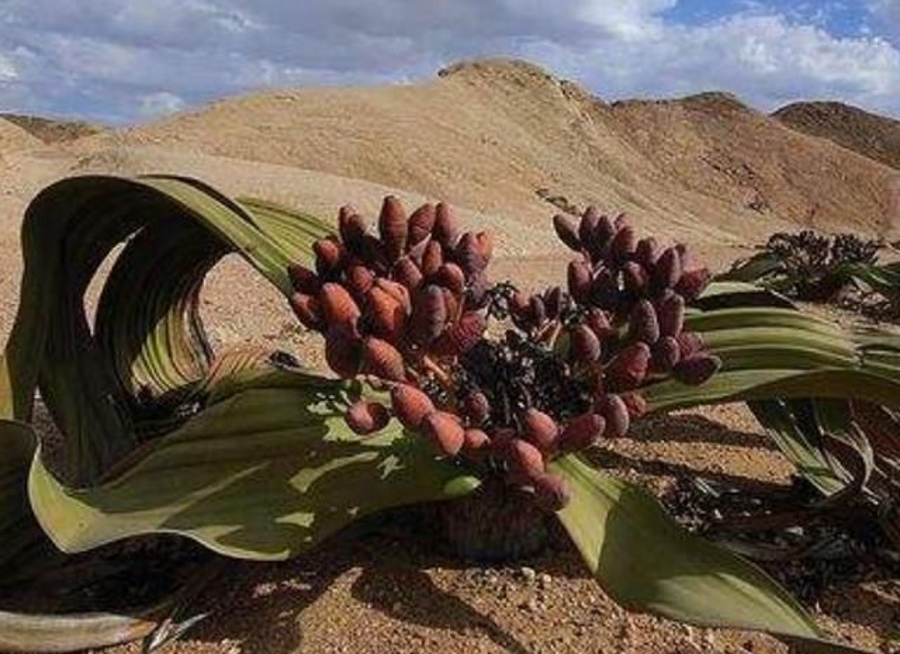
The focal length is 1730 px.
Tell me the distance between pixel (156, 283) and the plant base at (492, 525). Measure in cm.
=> About 49.2 cm apart.
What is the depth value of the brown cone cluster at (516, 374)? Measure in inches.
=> Roughly 62.7 in from the viewpoint.
